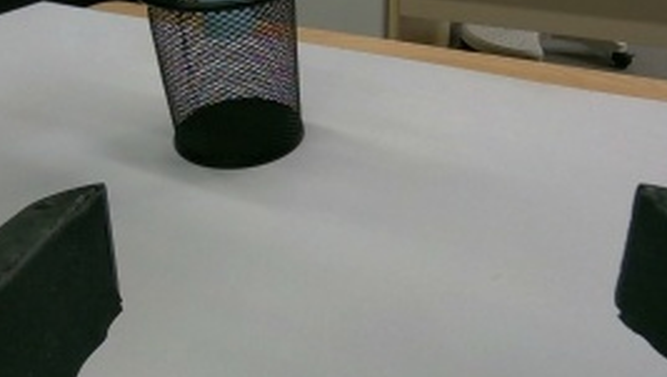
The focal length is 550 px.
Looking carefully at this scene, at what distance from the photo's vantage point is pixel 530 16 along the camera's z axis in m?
1.389

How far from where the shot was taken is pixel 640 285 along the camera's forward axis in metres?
0.089

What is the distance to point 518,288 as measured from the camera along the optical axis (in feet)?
0.763

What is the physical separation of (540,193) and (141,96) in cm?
28.8

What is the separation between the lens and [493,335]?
0.692 ft

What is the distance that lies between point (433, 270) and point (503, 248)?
0.037 meters

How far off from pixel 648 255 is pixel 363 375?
5.11 inches

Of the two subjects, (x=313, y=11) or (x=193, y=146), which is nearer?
(x=193, y=146)

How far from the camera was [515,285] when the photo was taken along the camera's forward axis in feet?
0.766

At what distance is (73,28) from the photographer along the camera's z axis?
21.51 inches

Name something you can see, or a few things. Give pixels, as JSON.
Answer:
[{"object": "mesh cup", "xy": [226, 61]}]

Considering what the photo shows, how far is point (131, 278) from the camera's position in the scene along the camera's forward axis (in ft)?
0.788

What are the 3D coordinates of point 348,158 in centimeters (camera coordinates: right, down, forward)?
(0.9, -1.8, 32.2)

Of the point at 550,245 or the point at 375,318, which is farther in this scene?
the point at 550,245

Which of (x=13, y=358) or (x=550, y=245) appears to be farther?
(x=550, y=245)

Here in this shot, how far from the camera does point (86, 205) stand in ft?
0.259

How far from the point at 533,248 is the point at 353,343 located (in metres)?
0.100

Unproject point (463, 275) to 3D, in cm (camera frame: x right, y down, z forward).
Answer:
(5.6, 3.8, 23.9)
